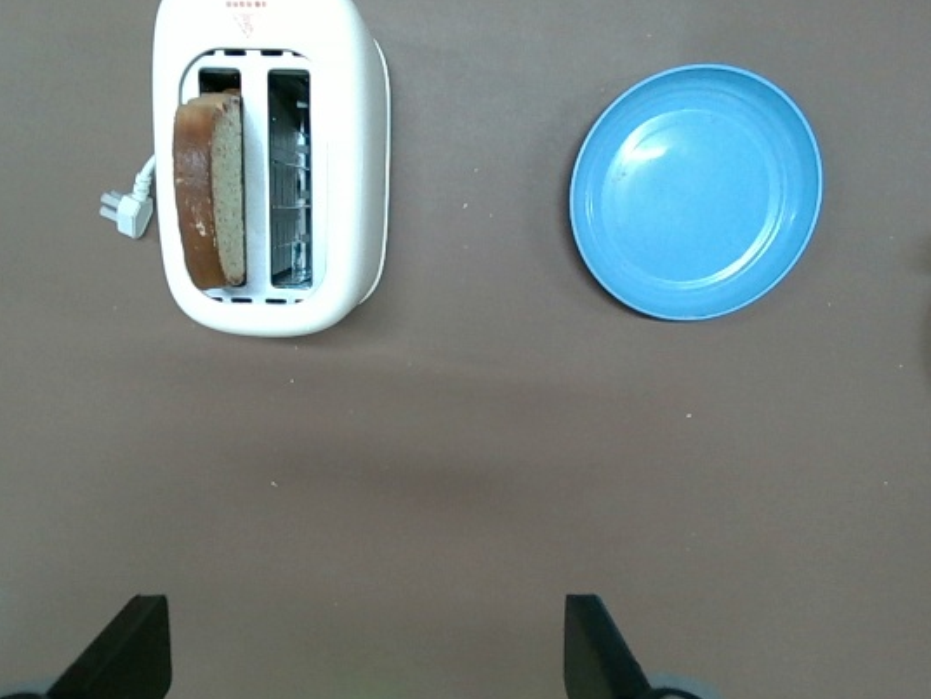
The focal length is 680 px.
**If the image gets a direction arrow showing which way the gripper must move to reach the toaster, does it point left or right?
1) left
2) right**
1

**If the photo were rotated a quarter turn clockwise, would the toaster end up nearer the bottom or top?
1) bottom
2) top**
2

